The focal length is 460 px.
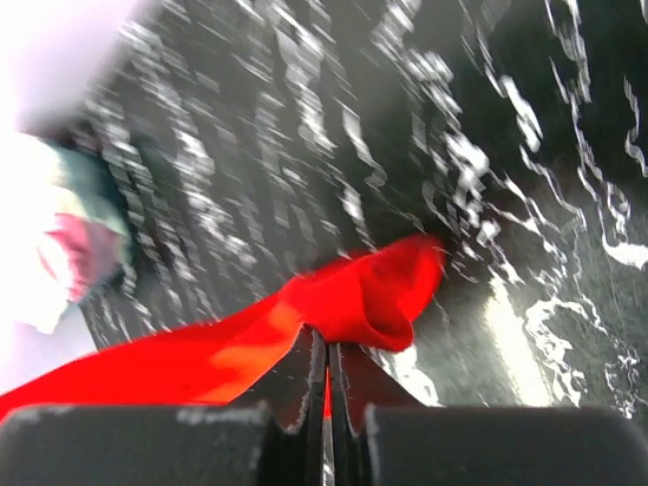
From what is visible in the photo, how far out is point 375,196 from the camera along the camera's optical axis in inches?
17.32

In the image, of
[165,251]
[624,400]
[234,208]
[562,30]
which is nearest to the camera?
[562,30]

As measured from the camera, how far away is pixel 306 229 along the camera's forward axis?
19.87 inches

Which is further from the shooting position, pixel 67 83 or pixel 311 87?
pixel 67 83

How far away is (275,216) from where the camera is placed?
52.9 cm

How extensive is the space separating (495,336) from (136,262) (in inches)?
22.54

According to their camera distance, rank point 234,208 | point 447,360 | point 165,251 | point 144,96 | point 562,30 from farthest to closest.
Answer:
point 165,251, point 144,96, point 234,208, point 447,360, point 562,30

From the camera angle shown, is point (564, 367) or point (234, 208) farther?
point (234, 208)

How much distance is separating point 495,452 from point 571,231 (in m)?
0.355

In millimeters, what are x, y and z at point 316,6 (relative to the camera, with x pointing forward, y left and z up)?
(434, 6, 219)

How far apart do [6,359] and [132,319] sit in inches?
10.97

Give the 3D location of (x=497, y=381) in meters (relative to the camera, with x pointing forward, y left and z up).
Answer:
(0.403, -0.155, -0.124)

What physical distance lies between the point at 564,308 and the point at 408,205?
0.155 m

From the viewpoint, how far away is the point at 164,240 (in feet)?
2.236

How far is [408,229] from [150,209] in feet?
1.392

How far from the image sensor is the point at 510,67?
1.124 ft

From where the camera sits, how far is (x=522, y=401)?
1.289 ft

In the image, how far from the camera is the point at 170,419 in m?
0.033

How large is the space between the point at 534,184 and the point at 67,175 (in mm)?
621

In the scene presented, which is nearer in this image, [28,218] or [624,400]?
[624,400]

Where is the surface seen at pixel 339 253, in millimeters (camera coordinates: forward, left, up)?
(483, -16, -11)

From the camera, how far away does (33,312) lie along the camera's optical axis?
81.4 centimetres

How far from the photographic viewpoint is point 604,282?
0.333 metres
